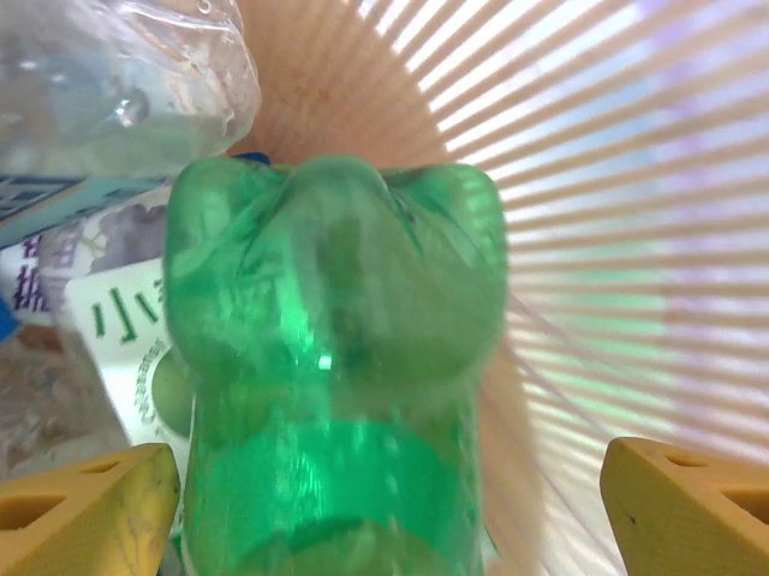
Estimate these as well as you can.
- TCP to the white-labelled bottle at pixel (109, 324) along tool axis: 0.03 m
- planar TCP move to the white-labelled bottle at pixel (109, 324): left: 0.07 m and up: 0.01 m
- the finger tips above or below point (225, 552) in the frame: above
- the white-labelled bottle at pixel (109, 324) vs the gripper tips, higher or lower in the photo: higher
